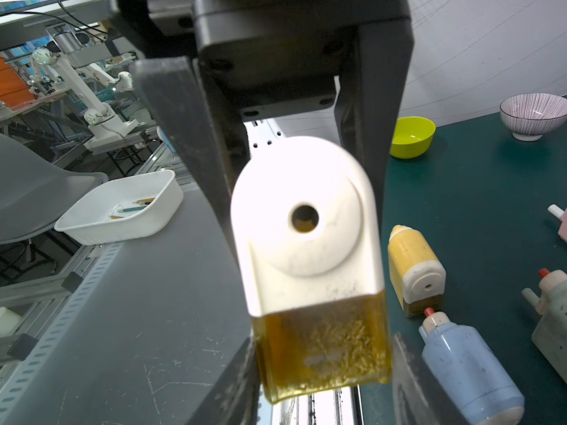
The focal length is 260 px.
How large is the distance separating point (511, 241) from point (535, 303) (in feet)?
0.355

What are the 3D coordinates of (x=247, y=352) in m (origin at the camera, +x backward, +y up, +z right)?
(-0.086, -0.041, -0.010)

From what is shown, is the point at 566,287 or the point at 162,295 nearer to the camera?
the point at 566,287

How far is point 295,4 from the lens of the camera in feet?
0.248

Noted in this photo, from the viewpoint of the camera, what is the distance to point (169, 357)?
1.264ft

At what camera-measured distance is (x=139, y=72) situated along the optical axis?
8.4 centimetres

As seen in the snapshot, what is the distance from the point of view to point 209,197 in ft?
0.321

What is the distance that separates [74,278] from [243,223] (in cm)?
62.6

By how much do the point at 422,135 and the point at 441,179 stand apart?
0.402 ft

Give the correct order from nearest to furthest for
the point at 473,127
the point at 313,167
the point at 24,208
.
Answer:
the point at 313,167, the point at 473,127, the point at 24,208

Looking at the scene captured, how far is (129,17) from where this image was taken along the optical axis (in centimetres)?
8.3

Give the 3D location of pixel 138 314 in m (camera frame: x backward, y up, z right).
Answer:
(-0.462, -0.152, -0.227)

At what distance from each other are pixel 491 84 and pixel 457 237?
40.8cm

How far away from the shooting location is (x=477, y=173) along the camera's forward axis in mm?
440

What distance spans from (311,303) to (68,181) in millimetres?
1278

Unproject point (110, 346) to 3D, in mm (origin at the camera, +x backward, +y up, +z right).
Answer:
(-434, -184, -250)

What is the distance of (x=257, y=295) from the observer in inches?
3.29

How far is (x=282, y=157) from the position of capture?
7.7cm

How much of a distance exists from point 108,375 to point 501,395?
458 mm

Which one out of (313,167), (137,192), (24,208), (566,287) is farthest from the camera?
(24,208)

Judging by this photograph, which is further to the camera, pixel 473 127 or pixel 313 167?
pixel 473 127

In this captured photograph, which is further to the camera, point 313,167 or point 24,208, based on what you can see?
point 24,208

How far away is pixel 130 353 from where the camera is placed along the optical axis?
1.348 ft
